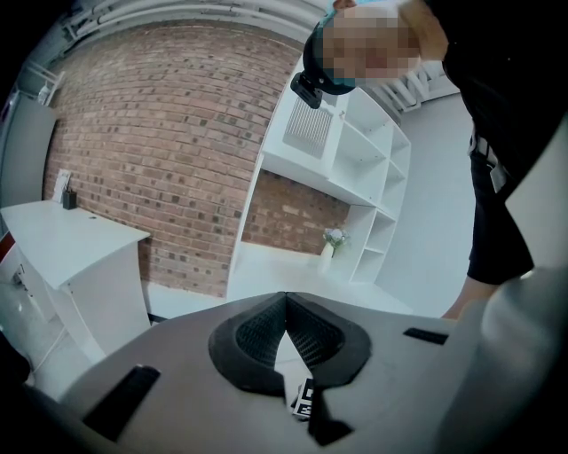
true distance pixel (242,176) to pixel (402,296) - 125.7 centimeters
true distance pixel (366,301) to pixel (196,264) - 100.9 centimeters
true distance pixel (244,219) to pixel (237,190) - 31.5 centimeters
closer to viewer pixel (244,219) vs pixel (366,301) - Pixel (244,219)
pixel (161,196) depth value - 58.4 centimeters
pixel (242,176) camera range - 70.9 centimeters
